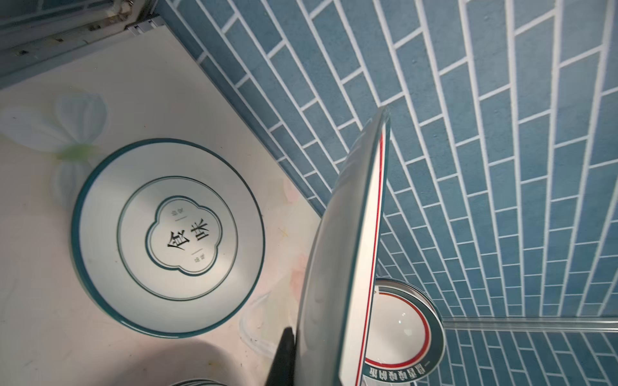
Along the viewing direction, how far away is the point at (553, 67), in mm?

Roughly 280 millimeters from the viewpoint.

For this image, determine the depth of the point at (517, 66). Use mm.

That's 288 millimeters.

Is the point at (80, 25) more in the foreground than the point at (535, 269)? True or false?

true

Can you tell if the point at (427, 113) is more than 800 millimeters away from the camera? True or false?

false

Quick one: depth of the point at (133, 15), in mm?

It's roughly 303 millimeters from the lens.

